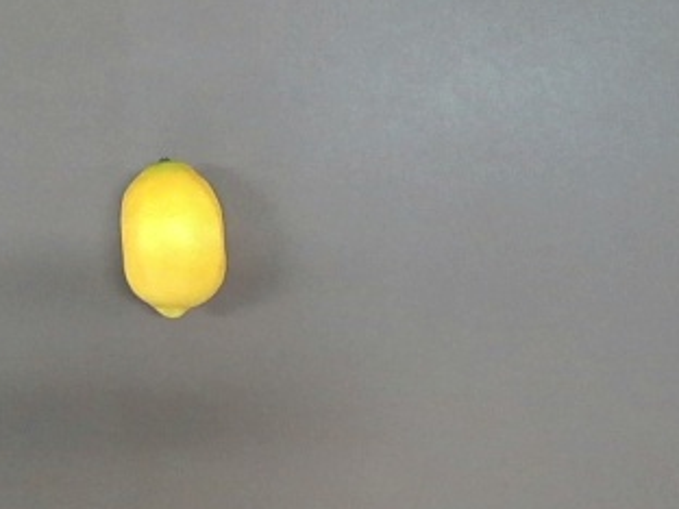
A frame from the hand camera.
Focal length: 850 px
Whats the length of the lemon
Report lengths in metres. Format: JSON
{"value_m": 0.091}
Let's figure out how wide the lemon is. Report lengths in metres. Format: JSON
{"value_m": 0.056}
